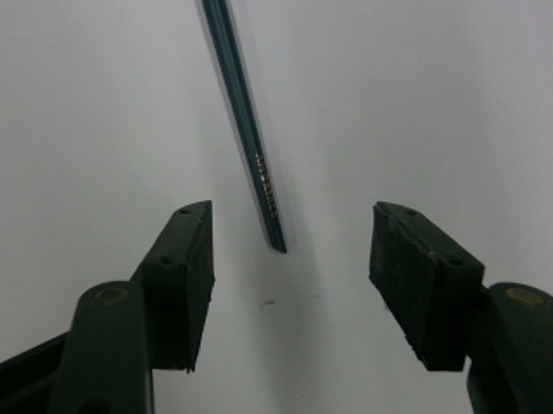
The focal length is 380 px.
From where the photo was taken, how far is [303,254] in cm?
14.2

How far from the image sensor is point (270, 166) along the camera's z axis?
0.138 meters

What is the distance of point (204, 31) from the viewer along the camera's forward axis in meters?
0.131

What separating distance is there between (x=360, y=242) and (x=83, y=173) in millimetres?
106

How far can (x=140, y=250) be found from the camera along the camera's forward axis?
139mm

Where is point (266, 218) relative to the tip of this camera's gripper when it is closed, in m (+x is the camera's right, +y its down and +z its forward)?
(-0.008, -0.002, 0.027)

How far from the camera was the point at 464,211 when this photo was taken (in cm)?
14.4

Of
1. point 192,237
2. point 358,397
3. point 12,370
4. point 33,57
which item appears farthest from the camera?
point 358,397

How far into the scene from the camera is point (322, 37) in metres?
0.134

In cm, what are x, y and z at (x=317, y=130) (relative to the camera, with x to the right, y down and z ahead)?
(1.5, -2.8, 13.7)

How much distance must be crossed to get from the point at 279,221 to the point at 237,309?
38 millimetres

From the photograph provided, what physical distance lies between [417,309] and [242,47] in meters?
0.103

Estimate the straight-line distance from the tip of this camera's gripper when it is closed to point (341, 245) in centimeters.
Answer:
3.7

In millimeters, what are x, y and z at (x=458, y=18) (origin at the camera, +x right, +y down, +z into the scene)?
(65, -67, 135)

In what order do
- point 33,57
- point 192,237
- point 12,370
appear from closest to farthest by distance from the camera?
point 12,370, point 192,237, point 33,57

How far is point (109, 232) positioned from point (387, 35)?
12.4cm

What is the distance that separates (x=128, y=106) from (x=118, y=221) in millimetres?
42

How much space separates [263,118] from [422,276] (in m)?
0.082

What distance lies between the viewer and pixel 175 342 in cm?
7.1

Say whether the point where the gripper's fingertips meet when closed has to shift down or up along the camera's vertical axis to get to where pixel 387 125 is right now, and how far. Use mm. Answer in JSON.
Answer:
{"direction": "up", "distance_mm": 36}

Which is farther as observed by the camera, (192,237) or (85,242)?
(85,242)

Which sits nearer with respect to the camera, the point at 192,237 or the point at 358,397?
the point at 192,237

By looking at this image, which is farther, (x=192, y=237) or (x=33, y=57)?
(x=33, y=57)

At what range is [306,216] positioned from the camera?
0.462ft

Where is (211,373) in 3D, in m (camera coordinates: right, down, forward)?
(-0.025, 0.065, 0.146)

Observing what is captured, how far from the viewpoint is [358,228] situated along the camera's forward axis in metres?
0.142

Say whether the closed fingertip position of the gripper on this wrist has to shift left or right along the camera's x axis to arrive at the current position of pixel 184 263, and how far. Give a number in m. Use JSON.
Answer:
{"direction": "left", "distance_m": 0.021}
